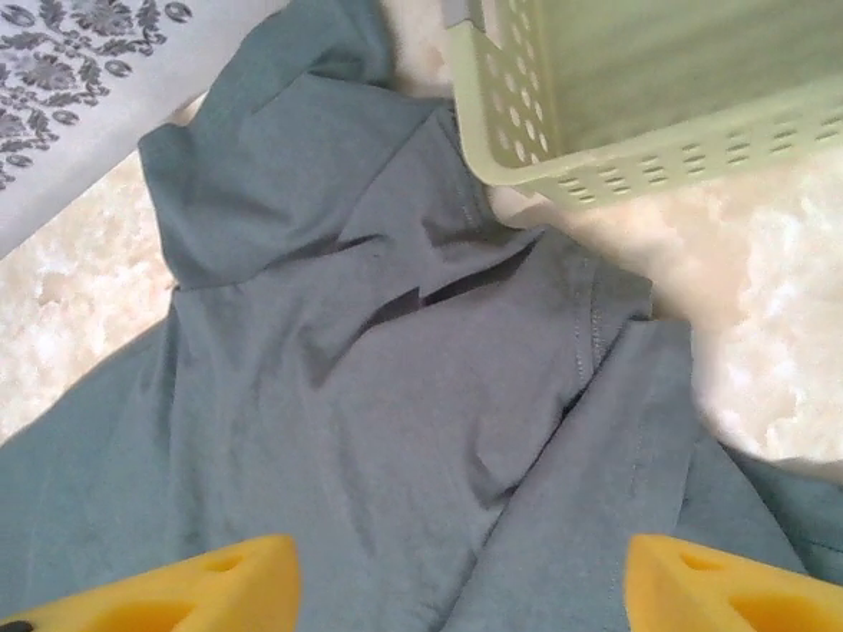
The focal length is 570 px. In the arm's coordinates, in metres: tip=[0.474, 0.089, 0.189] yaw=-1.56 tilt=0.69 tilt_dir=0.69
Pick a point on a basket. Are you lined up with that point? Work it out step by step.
Basket: pixel (594, 101)
Spot straight below the gripper: (644, 453)
Gap right in the image ≈ -0.016 m
Gap up in the image ≈ 0.162 m
Image right, in the arm's axes = (cos(yaw), sin(yaw)) = (cos(-1.56), sin(-1.56)) = (0.011, -1.000)
Image up, in the arm's axes = (-sin(yaw), cos(yaw)) = (1.000, 0.011)
Move = gap right * image right + gap up * image up = -0.016 * (0.011, -1.000) + 0.162 * (1.000, 0.011) = (0.162, 0.018) m
Target = tip + move = (0.474, 0.089) + (0.162, 0.018) = (0.636, 0.107) m
Distance to move = sqrt(0.162^2 + 0.018^2) = 0.163 m
Lined up (within 0.02 m)? 0.163 >= 0.02, so no
